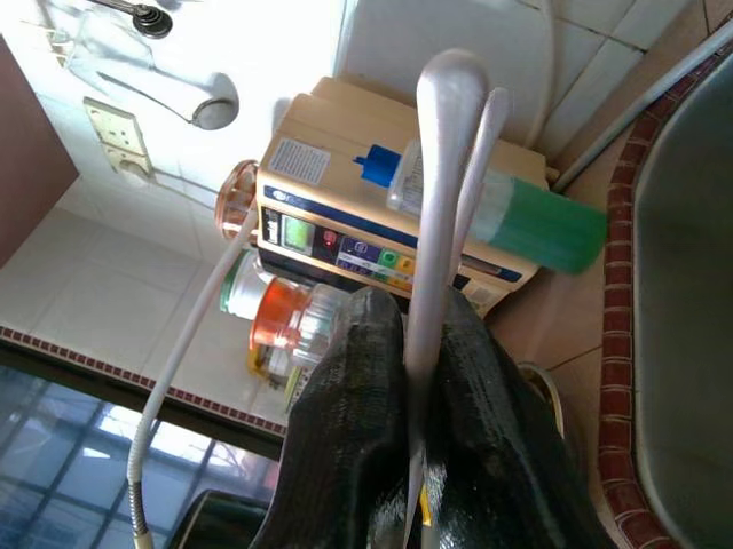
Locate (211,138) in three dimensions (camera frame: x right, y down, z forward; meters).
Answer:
(-0.229, -0.192, 0.673)

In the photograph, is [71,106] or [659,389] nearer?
[659,389]

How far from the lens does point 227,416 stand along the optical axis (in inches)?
40.62

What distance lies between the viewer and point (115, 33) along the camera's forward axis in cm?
55.5

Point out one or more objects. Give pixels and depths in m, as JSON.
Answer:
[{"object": "silvery-white handle", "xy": [441, 172], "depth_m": 0.065}]

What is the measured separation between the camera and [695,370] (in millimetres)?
285

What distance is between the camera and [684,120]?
0.327 meters

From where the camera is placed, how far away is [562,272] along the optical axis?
15.60 inches

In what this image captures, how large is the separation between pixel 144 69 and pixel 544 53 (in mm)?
487

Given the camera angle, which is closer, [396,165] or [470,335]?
[470,335]

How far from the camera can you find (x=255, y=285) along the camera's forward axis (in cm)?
65.8

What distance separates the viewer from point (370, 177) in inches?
14.54

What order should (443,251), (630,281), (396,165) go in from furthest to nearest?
(396,165), (630,281), (443,251)

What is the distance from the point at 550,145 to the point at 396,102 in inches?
6.78

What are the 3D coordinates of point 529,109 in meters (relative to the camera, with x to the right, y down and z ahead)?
(0.167, -0.163, 0.465)

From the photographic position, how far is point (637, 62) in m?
0.395

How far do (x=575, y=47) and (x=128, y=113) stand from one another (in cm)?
61.7

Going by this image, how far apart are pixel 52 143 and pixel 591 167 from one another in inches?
35.43
